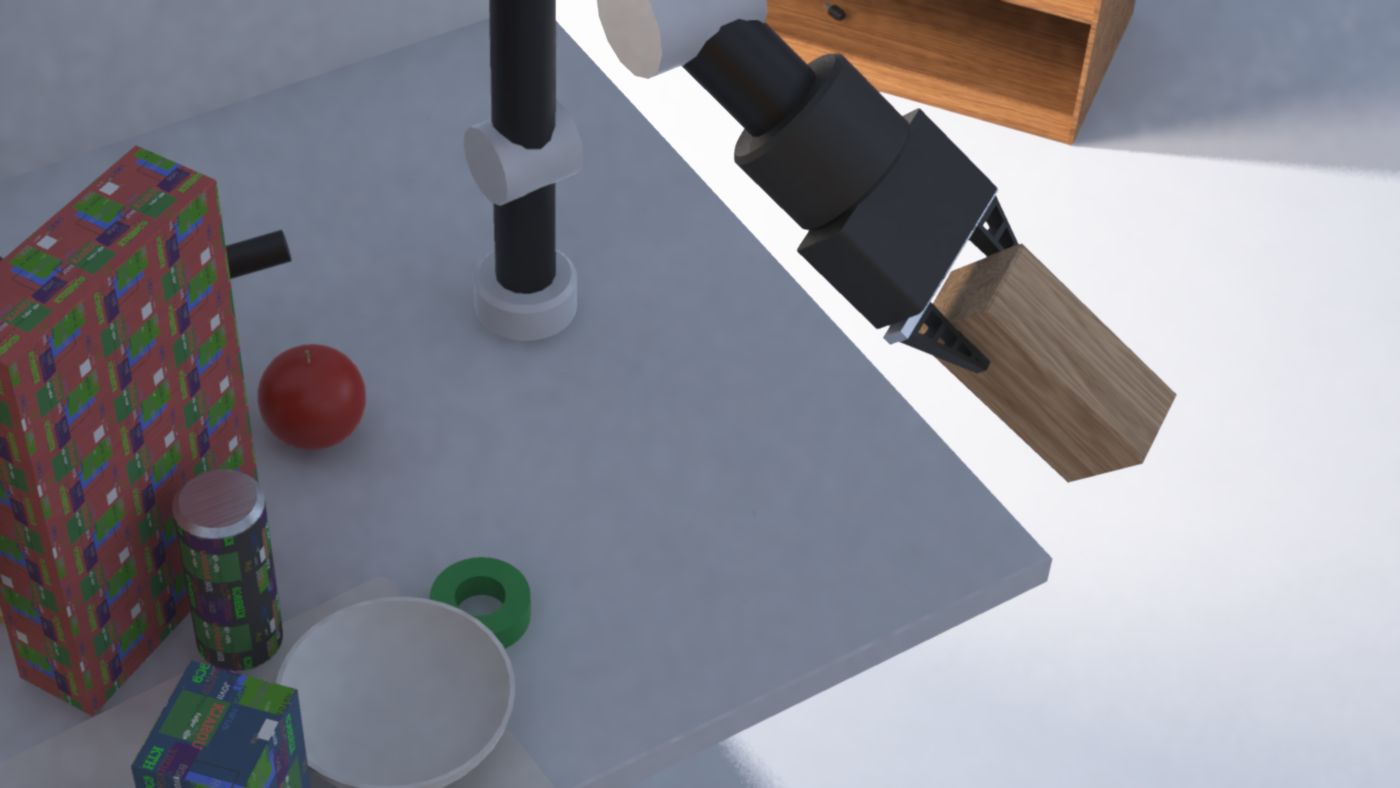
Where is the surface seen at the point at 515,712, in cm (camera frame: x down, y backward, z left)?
(19.4, -143.2, 11.2)

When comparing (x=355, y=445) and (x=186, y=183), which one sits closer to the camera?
(x=186, y=183)

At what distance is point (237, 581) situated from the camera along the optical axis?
1.38 metres

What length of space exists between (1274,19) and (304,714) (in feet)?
6.74

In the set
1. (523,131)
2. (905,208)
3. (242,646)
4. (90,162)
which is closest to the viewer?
(905,208)

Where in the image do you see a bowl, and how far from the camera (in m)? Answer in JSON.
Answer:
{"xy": [399, 693], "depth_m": 1.430}

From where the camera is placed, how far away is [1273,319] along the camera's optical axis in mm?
2672

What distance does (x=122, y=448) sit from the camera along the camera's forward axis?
132.5cm

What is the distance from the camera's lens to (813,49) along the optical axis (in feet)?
9.75

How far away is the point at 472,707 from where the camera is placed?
1419 mm

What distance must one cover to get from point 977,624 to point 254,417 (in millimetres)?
975

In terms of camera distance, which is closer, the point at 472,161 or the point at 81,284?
the point at 81,284

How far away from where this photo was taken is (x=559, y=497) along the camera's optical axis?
1554 mm

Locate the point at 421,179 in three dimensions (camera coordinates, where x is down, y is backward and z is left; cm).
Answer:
(-16.2, -176.9, 21.0)

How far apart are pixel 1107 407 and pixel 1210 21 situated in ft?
6.63

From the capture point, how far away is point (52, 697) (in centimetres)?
142.5

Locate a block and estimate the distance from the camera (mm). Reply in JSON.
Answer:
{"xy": [1053, 366], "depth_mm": 1140}

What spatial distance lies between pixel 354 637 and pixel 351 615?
1.5 cm

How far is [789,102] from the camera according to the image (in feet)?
3.61
